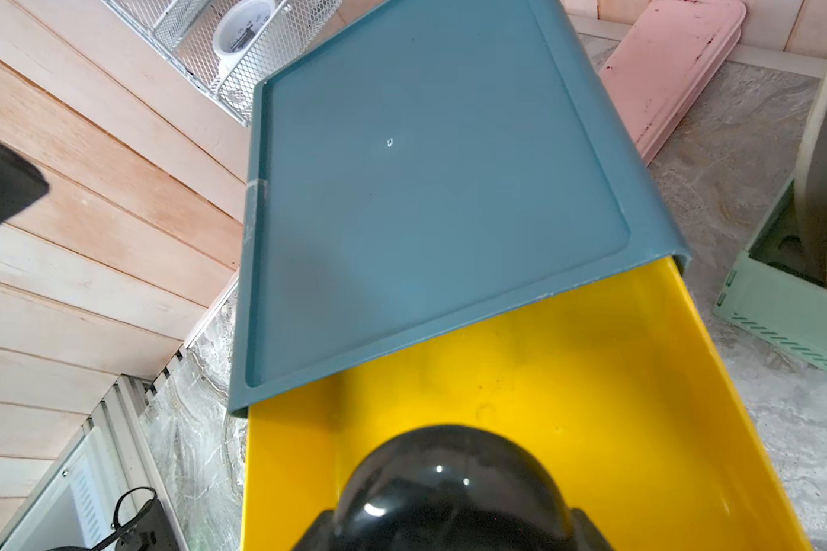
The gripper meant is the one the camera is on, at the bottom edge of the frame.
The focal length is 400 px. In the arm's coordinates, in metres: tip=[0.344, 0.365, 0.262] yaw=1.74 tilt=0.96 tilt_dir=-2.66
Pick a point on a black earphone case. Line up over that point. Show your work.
Black earphone case: pixel (453, 535)
Going straight down, the gripper lands at: (456, 529)
Error right in the picture ≈ 0.009 m
Error up in the picture ≈ 0.000 m
Picture right, in the arm's axes = (cos(yaw), sin(yaw)) = (cos(1.74), sin(1.74)) = (-0.168, 0.986)
Picture up, in the arm's axes = (-sin(yaw), cos(yaw)) = (-0.986, -0.168)
Move = error right × picture right + error up × picture up = 0.009 × (-0.168, 0.986) + 0.000 × (-0.986, -0.168) = (-0.002, 0.009) m
Target = tip + move = (0.344, 0.365) + (-0.002, 0.009) = (0.342, 0.374) m
Distance to move = √((-0.002)² + 0.009²) = 0.009 m
Lined up before the move (within 0.02 m)? 0.009 < 0.02, so yes
